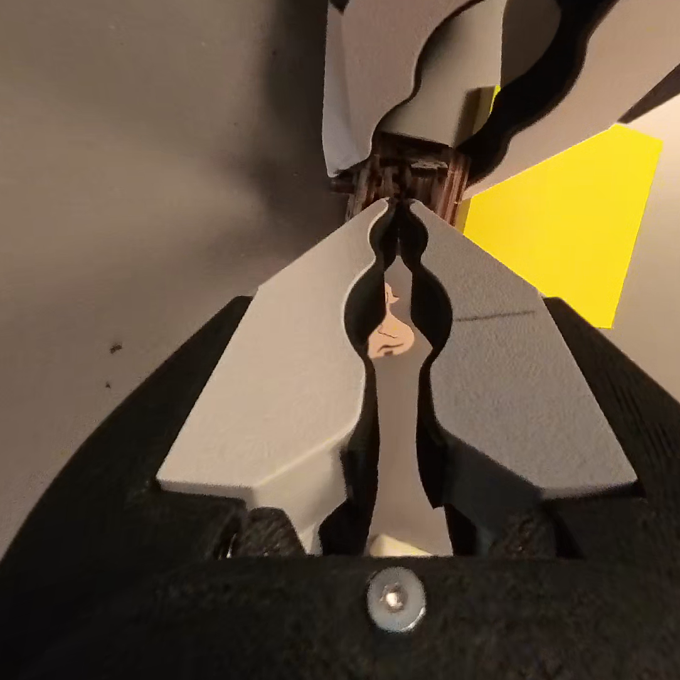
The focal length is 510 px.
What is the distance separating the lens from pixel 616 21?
3.34 inches

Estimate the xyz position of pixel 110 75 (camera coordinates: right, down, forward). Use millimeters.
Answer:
(-60, -72, 134)

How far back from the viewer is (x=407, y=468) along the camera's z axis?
0.665 ft

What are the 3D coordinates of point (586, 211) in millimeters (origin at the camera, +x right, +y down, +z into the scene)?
(93, -48, 172)

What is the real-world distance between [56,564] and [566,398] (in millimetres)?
68

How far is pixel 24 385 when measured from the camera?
160 millimetres

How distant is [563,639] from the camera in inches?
2.01

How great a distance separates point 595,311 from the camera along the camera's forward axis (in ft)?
0.620

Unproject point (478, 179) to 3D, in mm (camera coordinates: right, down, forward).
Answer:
(40, -46, 133)

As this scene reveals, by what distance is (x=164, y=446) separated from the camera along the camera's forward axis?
77mm

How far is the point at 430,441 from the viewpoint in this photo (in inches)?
3.13

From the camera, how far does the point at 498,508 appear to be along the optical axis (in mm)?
71

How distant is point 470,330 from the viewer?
0.286ft
